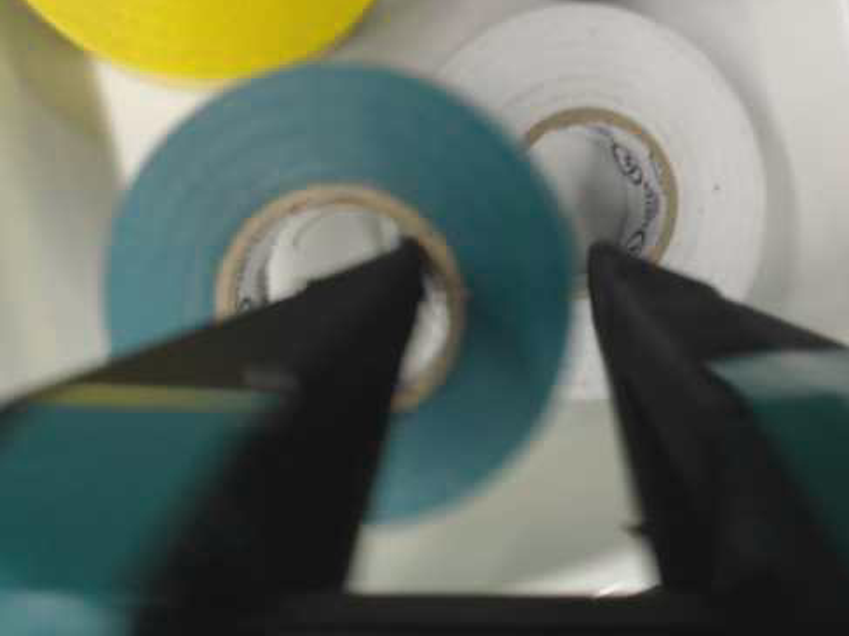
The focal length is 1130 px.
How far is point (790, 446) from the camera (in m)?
0.08
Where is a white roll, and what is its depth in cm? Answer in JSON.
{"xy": [637, 131], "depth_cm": 22.1}
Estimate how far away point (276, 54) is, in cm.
20.0
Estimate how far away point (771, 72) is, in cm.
24.9
